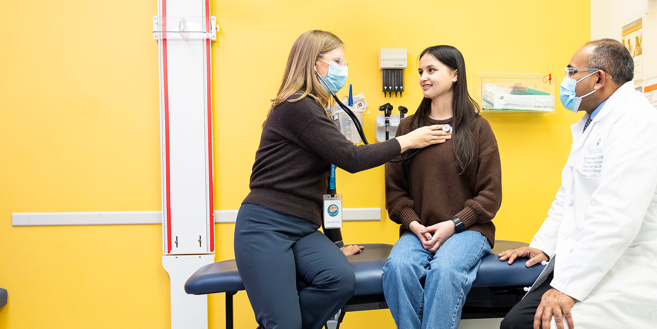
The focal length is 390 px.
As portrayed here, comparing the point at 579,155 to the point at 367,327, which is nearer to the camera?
the point at 579,155

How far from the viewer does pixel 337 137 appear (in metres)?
1.48

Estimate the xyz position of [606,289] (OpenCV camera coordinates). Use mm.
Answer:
(876, 392, 1227)

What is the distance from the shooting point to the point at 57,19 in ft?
7.72

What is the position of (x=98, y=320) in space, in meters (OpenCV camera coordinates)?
(-1.41, 0.95, 2.39)

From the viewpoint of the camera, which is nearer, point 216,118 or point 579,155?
point 579,155

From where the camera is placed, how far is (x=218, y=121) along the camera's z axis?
2388 millimetres

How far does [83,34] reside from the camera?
2359 mm

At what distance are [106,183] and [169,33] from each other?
98 cm

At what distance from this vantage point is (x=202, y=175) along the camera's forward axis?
7.61ft

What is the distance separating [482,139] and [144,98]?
1.94m

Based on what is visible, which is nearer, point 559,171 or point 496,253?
point 496,253

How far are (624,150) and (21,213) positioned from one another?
3037 mm

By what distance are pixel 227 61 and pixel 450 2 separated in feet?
4.72

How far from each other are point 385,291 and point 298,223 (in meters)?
0.44

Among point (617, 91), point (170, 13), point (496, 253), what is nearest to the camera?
point (617, 91)

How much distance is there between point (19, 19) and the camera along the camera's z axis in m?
2.34

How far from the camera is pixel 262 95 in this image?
2.40m

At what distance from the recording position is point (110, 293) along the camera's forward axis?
2.39m

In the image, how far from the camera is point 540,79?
8.11 ft

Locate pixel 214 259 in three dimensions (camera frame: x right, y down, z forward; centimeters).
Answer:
(-69, 57, 237)

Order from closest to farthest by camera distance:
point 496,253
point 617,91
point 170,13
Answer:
point 617,91, point 496,253, point 170,13

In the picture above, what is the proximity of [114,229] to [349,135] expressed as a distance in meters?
1.54
